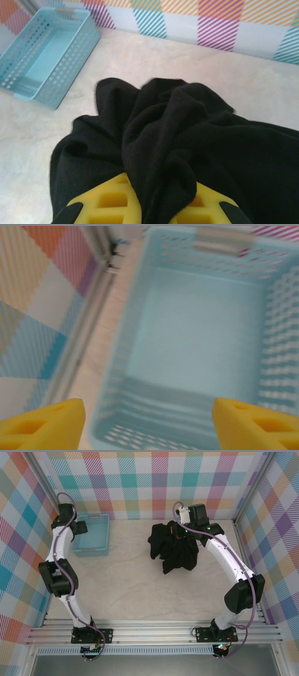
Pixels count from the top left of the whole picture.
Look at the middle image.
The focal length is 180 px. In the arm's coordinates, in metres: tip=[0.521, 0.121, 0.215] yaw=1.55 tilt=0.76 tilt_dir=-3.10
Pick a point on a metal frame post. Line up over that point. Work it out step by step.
Metal frame post: pixel (88, 319)
Spot straight below the gripper: (154, 400)
Error right in the picture ≈ -0.124 m
Error up in the picture ≈ 0.144 m
Picture right, in the arm's axes = (cos(yaw), sin(yaw)) = (cos(1.55), sin(1.55)) = (0.021, 1.000)
Picture up, in the arm's axes = (-sin(yaw), cos(yaw)) = (-1.000, 0.021)
Move = error right · picture right + error up · picture up = -0.124 · (0.021, 1.000) + 0.144 · (-1.000, 0.021) = (-0.147, -0.121) m
New position = tip + move = (0.521, 0.121) + (-0.147, -0.121) = (0.374, 0.000) m
Length of the move = √((-0.147)² + (-0.121)²) = 0.190 m
Lined up to begin with (within 0.02 m)? 0.190 ≥ 0.02, so no
